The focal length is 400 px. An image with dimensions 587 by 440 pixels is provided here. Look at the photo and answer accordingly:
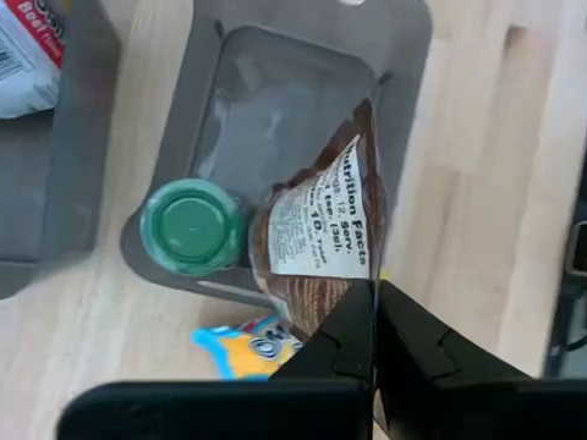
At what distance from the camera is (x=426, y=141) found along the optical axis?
30.6 cm

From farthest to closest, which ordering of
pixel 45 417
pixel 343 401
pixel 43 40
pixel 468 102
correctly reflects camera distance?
pixel 468 102
pixel 45 417
pixel 43 40
pixel 343 401

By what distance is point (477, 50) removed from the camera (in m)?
0.313

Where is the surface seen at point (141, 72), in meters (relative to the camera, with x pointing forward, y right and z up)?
(0.294, -0.108, 0.106)

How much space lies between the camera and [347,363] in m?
0.061

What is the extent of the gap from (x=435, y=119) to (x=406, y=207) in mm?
75

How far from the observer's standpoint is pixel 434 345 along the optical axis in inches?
2.58

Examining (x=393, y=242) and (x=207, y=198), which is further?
(x=393, y=242)

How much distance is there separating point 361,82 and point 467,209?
0.431ft

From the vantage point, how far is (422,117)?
30.7 centimetres

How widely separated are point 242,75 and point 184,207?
0.155 meters

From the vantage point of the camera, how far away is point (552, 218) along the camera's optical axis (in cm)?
31.2

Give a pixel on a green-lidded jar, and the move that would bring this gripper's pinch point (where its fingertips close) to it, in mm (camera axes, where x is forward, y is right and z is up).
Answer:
(190,226), offset (74, -66, 17)

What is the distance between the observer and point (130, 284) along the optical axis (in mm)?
288

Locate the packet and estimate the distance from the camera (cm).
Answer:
[327, 226], 11.8 cm

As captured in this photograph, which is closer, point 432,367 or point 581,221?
point 432,367

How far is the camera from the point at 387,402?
8.4cm

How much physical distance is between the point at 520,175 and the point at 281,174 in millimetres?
196

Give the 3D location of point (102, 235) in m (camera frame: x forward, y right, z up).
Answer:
(0.288, -0.132, -0.011)
